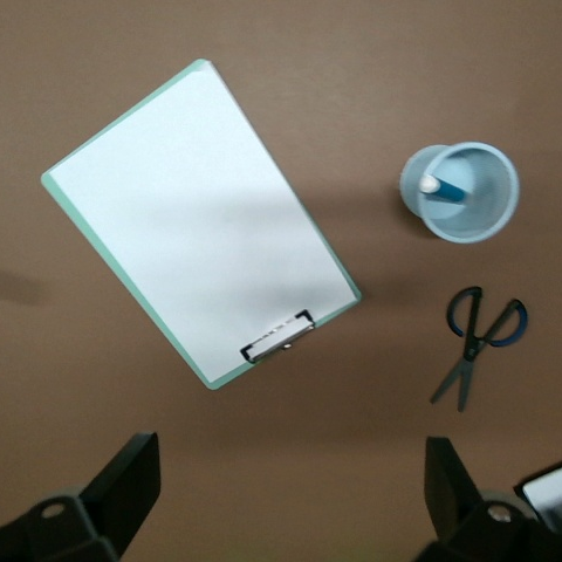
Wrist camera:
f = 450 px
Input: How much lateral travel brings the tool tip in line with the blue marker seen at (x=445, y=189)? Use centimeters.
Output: 12.4 cm to the right
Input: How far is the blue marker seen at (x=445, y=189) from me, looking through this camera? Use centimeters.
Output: 41.9 cm
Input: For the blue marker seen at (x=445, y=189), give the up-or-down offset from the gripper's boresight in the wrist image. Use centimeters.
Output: 11.6 cm up
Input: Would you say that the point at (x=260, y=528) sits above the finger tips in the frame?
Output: no
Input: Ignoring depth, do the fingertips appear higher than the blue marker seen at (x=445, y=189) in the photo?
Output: no
